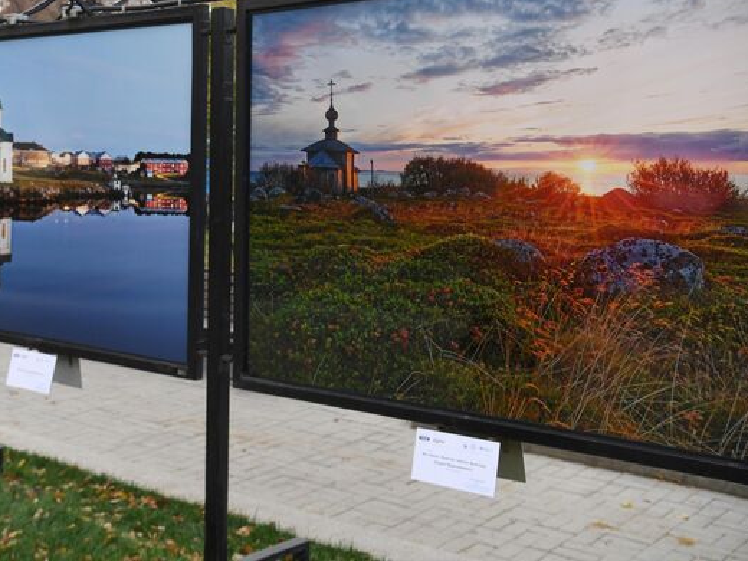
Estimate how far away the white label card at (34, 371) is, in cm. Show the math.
Edge pixels: (7, 367), (53, 377)
True size ≈ 23.2 cm
Size in the image = sqrt((53 - 7)^2 + (377 - 367)^2) = 47 px
Focal length ≈ 1080 px
Distance from the camera = focal length * true size / size in the image = 1080 * 23.2 / 47 = 533.1 cm
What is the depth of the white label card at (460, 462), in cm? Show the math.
Edge pixels: (412, 454), (497, 471)
True size ≈ 30.7 cm
Size in the image = sqrt((497 - 412)^2 + (471 - 454)^2) = 87 px
Distance from the camera = focal length * true size / size in the image = 1080 * 30.7 / 87 = 381.1 cm
